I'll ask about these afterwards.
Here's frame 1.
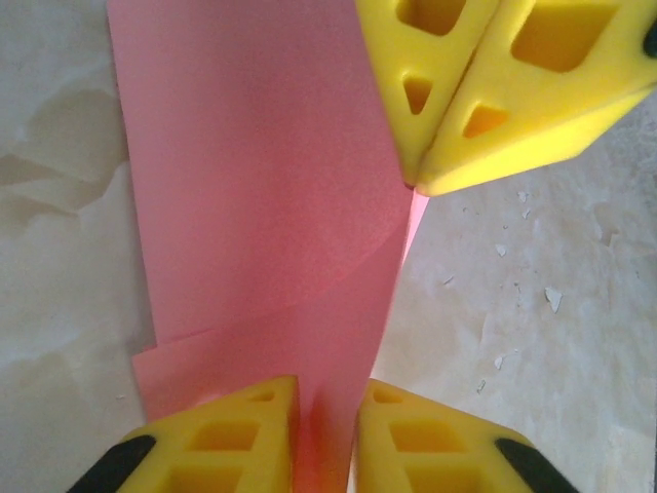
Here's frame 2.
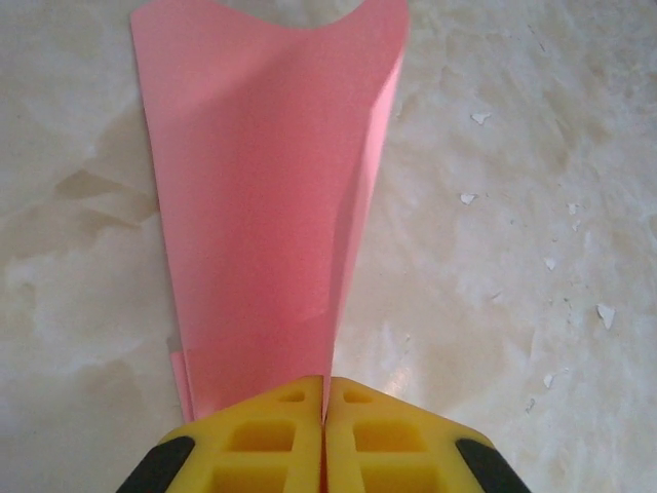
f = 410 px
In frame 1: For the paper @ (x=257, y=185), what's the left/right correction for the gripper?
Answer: Estimate: 21 mm to the left.
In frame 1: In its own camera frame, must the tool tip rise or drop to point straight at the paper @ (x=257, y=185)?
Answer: Up, as the camera sees it.
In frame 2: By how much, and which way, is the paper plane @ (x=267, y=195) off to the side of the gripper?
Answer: Best guess: 18 mm to the left.
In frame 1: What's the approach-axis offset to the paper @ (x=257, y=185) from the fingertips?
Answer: 53 mm from the fingertips.
